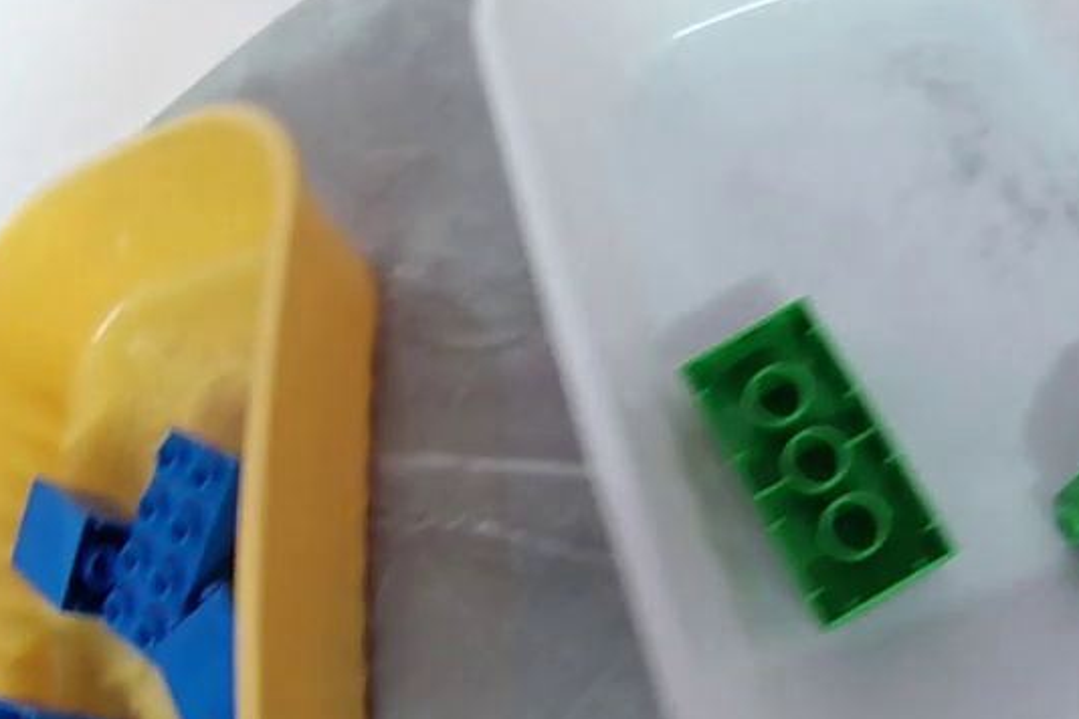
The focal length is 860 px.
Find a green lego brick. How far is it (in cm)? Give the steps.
Position in the image: (845, 514)
Edges: (742, 333), (891, 592)
Size in the image = sqrt((891 - 742)^2 + (592 - 333)^2) = 299 px
Actual size: about 6.4 cm
Depth = focal length * actual size / size in the image = 860 * 6.4 / 299 = 18.4 cm
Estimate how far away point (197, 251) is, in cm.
24.4
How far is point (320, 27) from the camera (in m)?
0.28
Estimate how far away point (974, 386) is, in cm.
19.0
